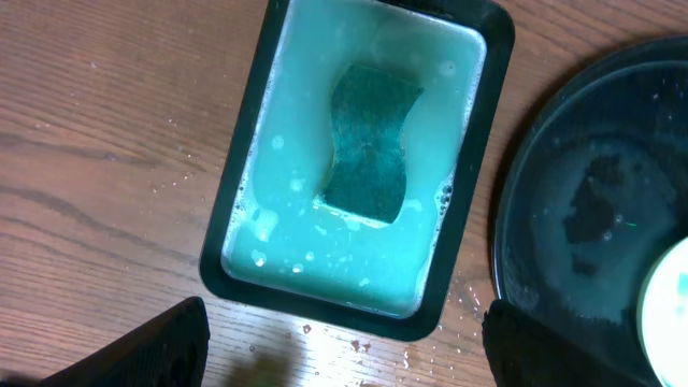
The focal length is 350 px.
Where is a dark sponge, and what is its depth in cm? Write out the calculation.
Position in the image: (369, 144)
Opposite edges: (357, 214), (380, 71)
Apparent span = sqrt((380 - 357)^2 + (214 - 71)^2) = 145 px
Actual span: about 12.0 cm
Distance = focal length * actual span / apparent span = 350 * 12.0 / 145 = 29.0 cm
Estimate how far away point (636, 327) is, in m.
0.315
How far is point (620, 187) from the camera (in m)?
0.309
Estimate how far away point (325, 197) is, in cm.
28.9
